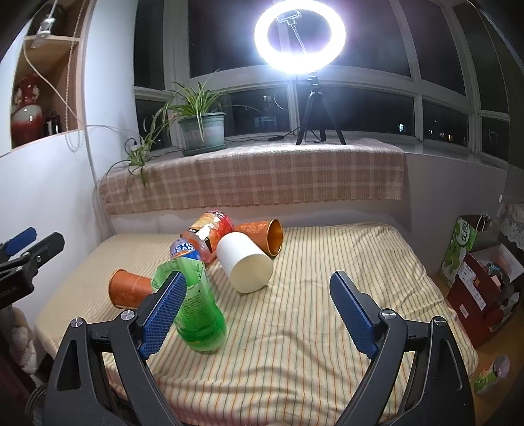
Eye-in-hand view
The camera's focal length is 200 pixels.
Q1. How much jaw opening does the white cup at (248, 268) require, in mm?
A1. roughly 66 millimeters

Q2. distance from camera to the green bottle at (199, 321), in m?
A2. roughly 0.193 meters

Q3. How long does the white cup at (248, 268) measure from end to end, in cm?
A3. roughly 11.0 centimeters

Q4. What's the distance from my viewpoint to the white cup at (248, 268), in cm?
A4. roughly 29.4 centimeters

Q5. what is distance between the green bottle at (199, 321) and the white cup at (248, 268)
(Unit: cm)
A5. roughly 11.9 centimeters

